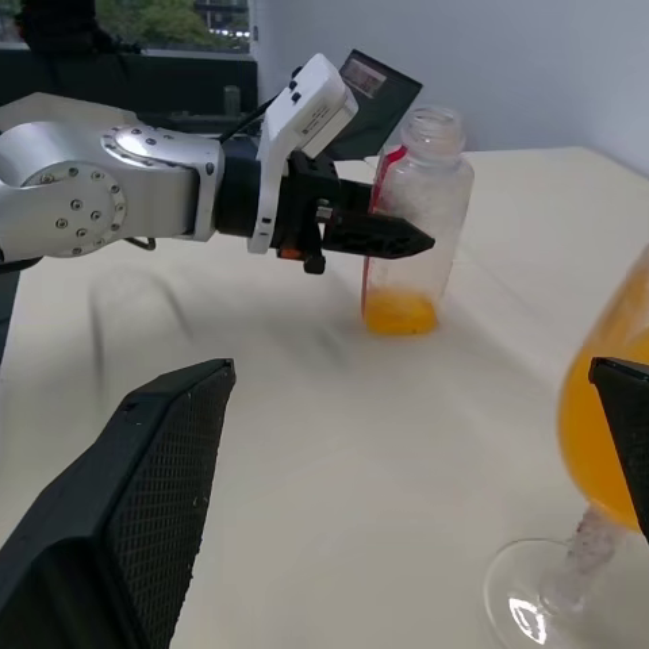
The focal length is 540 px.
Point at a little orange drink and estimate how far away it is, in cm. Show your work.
Pixel: (400, 313)
Opposite edges: (362, 309), (436, 314)
Size in the image = √((436 - 362)² + (314 - 309)²) = 74 px
Actual size ≈ 5.7 cm
Depth = focal length · actual size / size in the image = 540 · 5.7 / 74 = 41.6 cm
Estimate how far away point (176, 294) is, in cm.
39.9
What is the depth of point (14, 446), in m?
0.277
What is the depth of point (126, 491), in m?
0.062
